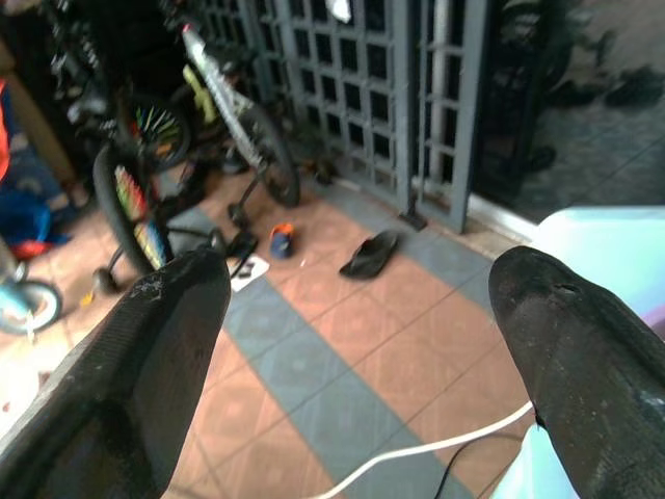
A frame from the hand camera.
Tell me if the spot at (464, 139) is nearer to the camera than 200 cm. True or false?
true

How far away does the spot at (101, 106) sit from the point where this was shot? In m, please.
around 1.15 m

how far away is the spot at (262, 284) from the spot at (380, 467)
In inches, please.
around 24 in

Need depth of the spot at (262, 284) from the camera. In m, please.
around 1.25 m

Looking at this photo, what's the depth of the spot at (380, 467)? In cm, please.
around 85 cm

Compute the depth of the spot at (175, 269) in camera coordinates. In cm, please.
around 8 cm

